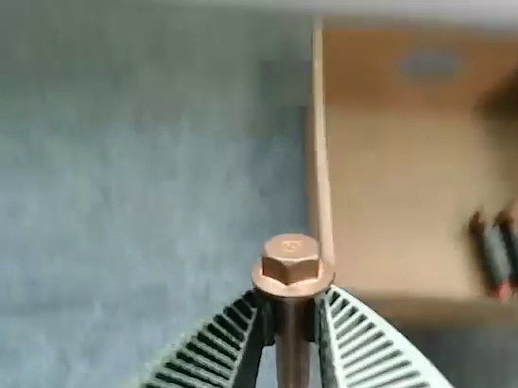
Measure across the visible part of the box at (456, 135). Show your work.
True size ≈ 19.5 cm
Opposite edges: (456, 29), (456, 323)
Size in the image = 323 − 29 = 294 px
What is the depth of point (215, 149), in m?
0.32
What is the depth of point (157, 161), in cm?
30.6
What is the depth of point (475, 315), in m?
0.24
